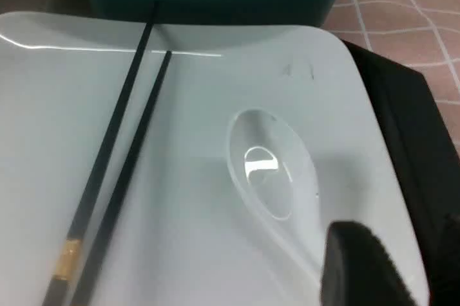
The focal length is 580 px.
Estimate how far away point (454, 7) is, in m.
0.46
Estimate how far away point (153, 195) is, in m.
0.28
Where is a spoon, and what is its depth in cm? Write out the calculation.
Location: (272, 170)
Edges: (250, 213), (317, 180)
Span in pixels = √((317 − 250)² + (213 − 180)²) = 75 px
Real span ≈ 3.6 cm
Depth = focal length × real span ÷ span in pixels = 580 × 3.6 ÷ 75 = 27.8 cm
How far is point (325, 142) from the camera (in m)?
0.29
